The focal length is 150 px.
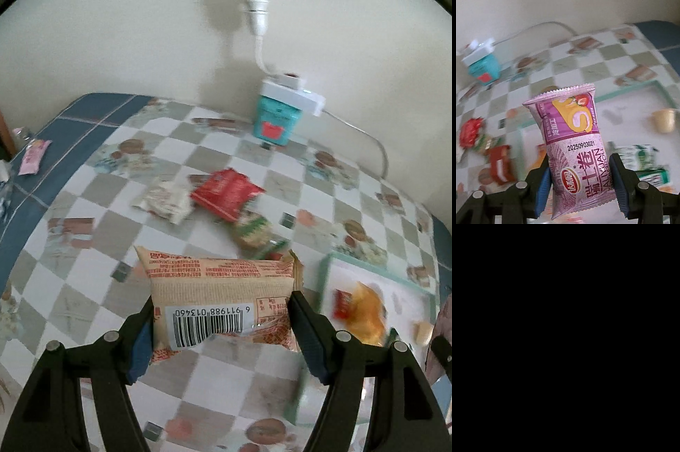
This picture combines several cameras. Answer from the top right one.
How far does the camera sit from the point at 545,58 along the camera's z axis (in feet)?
1.37

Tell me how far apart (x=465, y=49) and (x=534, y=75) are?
0.23 m

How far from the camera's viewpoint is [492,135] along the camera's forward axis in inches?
12.84

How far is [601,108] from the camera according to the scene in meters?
0.28

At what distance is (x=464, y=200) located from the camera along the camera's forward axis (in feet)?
0.83

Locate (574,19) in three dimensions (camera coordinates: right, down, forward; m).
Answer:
(0.015, -0.283, 0.402)

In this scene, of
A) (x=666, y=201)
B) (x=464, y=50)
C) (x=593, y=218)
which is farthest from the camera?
(x=464, y=50)

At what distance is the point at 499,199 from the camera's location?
2.72 inches

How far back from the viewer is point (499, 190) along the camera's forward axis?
252 millimetres

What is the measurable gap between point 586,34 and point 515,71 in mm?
243

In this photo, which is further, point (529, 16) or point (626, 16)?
point (626, 16)

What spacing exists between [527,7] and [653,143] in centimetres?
44.9

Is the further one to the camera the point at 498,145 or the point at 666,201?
the point at 498,145

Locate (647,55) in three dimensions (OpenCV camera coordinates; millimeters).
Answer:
(199, -147, 327)

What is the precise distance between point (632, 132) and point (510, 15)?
16.98 inches

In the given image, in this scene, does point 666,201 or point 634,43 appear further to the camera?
point 634,43

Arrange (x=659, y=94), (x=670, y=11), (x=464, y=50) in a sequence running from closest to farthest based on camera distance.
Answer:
(x=659, y=94)
(x=464, y=50)
(x=670, y=11)

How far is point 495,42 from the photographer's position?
0.37m

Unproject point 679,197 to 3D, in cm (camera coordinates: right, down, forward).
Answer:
(6.0, 4.7, 5.6)

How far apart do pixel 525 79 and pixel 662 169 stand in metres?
0.37

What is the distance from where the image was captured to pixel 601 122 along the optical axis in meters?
0.27

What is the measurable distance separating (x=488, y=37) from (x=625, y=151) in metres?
0.47

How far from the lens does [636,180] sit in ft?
0.25
